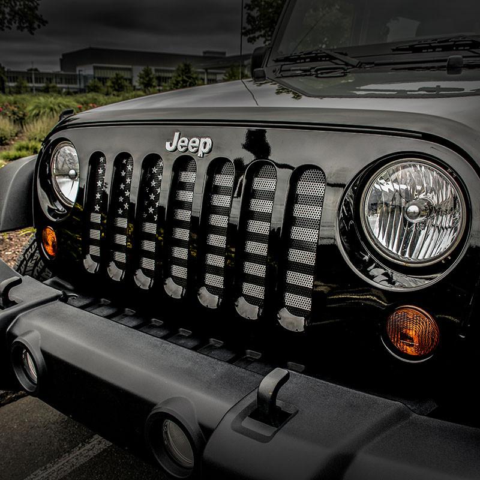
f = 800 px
The depth of the american flag grille insert near (303, 239) is 1.8 m.
Going straight from point (223, 176) to the mesh grille insert near (257, 237) covers 0.2 m.
Looking at point (408, 366) and point (223, 176), the camera sits closer to point (408, 366).
The distance between the lens and the mesh grille insert near (257, 237) is 1.9 m.
